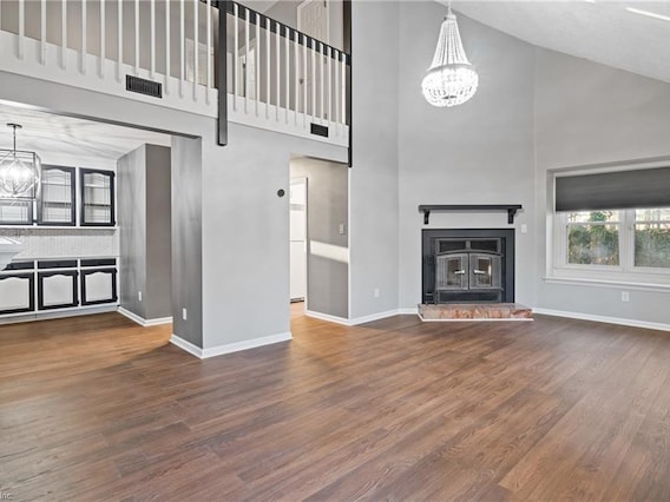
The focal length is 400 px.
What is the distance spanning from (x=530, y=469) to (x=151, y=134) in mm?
4905

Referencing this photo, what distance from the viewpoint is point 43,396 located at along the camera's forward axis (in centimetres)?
295

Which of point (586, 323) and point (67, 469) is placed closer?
point (67, 469)

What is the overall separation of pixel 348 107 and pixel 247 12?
1.63 meters

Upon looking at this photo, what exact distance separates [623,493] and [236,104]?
4.13m

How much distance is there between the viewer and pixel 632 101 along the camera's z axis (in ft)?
15.5

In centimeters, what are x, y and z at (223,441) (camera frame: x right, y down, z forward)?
(-63, 108, 228)

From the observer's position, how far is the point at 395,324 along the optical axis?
513cm

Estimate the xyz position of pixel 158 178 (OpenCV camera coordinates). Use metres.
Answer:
(-2.34, -0.96, 5.36)

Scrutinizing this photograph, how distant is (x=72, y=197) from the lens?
19.2 feet

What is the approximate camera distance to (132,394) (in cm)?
298

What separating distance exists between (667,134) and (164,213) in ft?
20.7

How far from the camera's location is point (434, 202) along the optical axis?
576cm

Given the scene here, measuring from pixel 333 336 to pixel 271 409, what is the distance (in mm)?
1975

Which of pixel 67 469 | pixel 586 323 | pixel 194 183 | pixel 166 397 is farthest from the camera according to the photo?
pixel 586 323

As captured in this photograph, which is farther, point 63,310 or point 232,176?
point 63,310

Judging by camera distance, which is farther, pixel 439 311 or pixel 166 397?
pixel 439 311

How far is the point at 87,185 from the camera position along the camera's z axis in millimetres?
6004

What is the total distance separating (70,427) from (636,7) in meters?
4.82

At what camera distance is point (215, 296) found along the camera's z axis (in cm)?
395

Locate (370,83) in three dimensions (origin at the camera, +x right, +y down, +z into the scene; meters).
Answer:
(0.50, -2.29, 5.40)

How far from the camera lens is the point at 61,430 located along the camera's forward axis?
7.99 feet

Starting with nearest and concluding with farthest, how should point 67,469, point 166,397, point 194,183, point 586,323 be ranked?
point 67,469 → point 166,397 → point 194,183 → point 586,323
